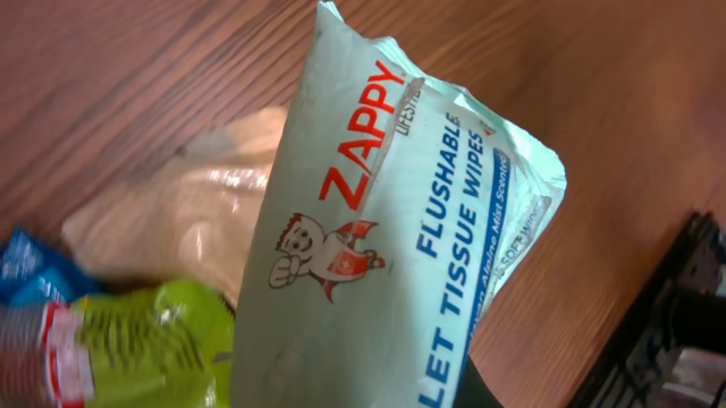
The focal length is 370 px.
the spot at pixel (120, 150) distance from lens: 0.227 m
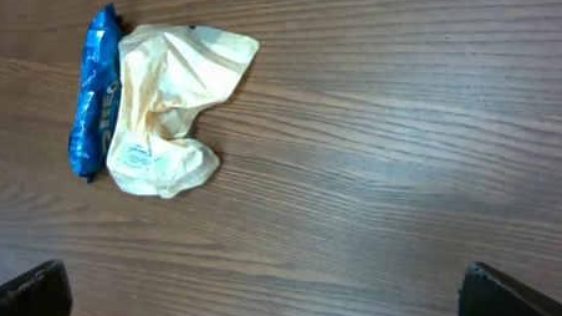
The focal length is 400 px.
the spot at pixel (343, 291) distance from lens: 0.364 m
